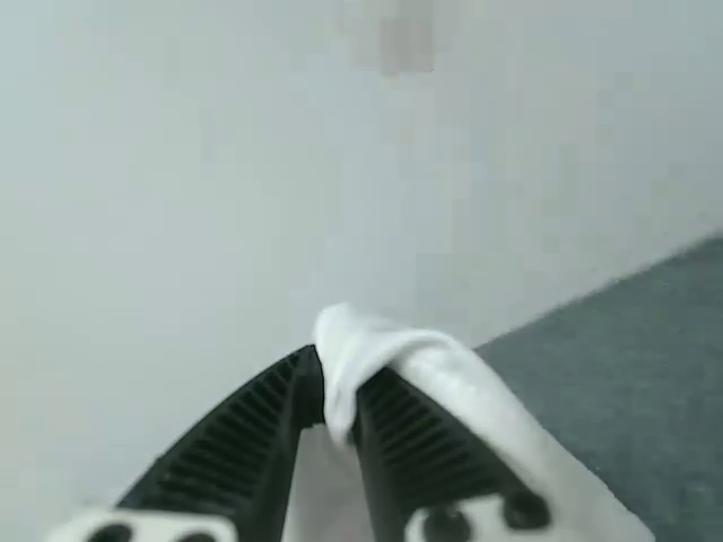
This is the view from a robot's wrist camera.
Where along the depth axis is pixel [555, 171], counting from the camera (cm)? 57.0 centimetres
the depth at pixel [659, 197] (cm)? 61.9 centimetres
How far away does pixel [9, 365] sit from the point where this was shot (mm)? 482 millimetres
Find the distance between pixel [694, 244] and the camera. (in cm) 64.8 centimetres
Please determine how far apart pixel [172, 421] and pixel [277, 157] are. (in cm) 30.7 centimetres
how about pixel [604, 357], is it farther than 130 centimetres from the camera No
